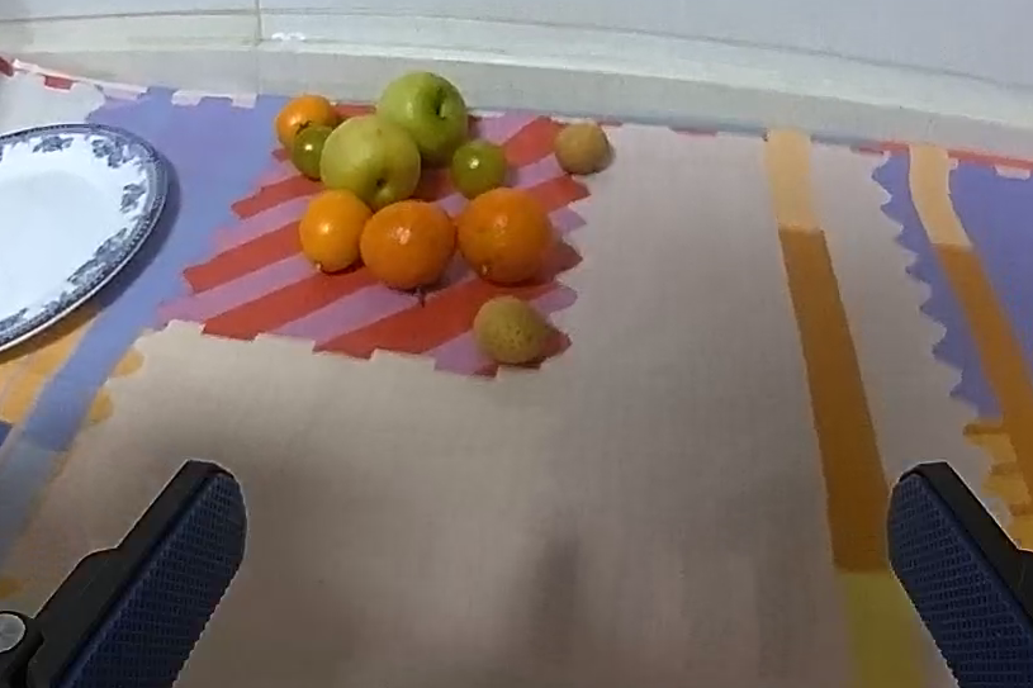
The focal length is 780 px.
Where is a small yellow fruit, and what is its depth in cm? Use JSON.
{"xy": [508, 332], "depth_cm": 29.6}
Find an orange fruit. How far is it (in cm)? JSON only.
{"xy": [411, 240], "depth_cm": 32.2}
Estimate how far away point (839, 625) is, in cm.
21.5
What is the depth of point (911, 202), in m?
0.414
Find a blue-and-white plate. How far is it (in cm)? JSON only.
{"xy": [17, 228], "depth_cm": 35.5}
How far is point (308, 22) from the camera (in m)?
0.446
